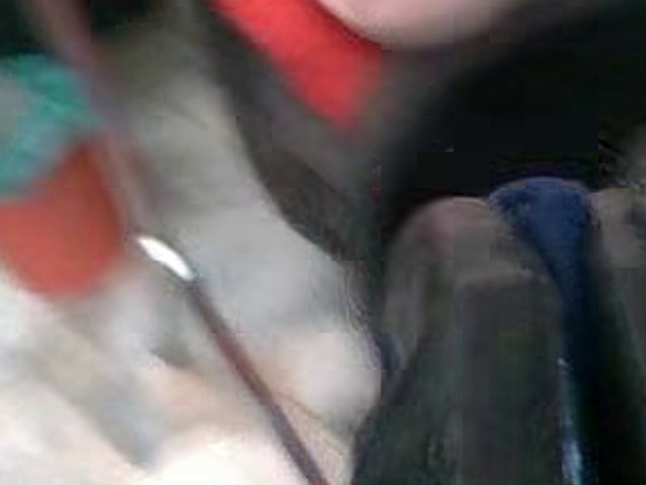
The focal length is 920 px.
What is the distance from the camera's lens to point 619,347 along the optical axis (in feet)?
0.21

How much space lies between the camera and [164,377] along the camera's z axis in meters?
1.16

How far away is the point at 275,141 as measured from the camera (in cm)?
96.9

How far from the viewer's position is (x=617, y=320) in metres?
0.07

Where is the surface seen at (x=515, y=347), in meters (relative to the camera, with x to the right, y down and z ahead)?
(0.014, 0.007, 0.064)

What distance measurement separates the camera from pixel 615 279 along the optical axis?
0.07 metres

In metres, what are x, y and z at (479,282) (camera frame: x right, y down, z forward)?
(0.012, 0.003, 0.070)

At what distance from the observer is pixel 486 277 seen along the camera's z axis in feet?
0.23

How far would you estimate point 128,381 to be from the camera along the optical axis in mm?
1172

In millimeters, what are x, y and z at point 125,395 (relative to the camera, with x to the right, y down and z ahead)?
(-237, 186, 1158)

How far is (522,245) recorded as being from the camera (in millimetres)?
80

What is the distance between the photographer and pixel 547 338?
6.5 centimetres
